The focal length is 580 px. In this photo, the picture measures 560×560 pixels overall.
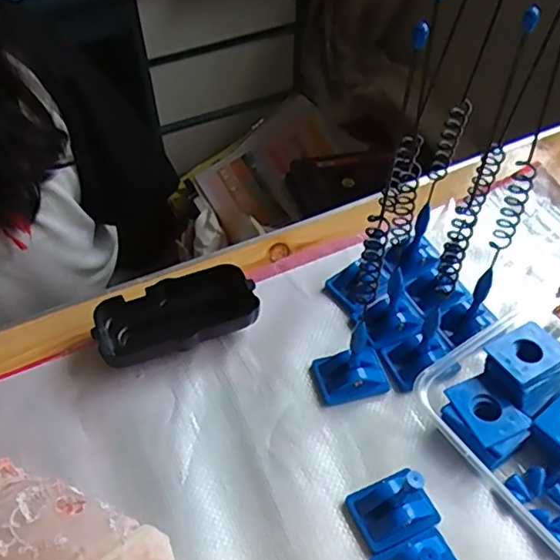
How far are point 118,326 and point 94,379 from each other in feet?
0.132

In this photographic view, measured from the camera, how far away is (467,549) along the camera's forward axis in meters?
0.317

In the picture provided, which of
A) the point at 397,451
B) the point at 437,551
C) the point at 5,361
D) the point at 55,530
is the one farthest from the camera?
the point at 5,361

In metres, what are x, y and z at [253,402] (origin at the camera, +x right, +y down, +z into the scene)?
(-0.017, 0.080, 0.375)

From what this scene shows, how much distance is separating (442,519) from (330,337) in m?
0.137

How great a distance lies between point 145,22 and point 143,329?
78.7cm

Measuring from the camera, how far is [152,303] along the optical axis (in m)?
0.413

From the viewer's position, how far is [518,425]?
13.45 inches

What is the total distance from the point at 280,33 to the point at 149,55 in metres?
0.272

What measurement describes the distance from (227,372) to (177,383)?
3.4 cm

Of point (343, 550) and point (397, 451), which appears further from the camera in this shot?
point (397, 451)

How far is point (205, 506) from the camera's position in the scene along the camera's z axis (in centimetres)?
32.8

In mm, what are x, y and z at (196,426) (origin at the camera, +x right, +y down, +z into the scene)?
(-53, 94, 364)

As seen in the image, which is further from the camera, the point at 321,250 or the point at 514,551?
the point at 321,250

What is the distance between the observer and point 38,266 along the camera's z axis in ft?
2.301

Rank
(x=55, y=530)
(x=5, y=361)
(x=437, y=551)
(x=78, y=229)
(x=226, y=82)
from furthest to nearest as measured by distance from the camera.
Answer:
(x=226, y=82) → (x=78, y=229) → (x=5, y=361) → (x=437, y=551) → (x=55, y=530)

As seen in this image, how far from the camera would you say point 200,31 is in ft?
3.564

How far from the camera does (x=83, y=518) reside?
25.8 cm

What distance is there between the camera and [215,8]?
3.488 ft

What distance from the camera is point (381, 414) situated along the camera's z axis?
0.372 meters

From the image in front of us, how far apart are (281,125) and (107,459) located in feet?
3.267

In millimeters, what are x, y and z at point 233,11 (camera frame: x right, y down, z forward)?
(-88, -498, 1090)

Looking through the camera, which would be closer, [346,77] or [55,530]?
[55,530]
